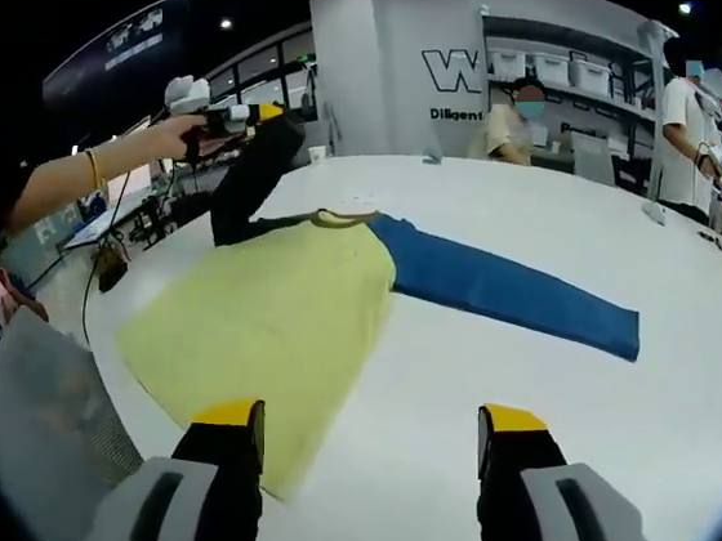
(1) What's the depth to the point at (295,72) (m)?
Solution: about 3.026 m
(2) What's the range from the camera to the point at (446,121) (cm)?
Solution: about 232.3 cm
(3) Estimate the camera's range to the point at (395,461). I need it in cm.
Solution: about 15.0 cm
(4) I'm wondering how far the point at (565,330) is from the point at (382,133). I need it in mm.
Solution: about 2612 mm
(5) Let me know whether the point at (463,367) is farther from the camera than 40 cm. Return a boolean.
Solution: false
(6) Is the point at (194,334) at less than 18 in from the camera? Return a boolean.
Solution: true
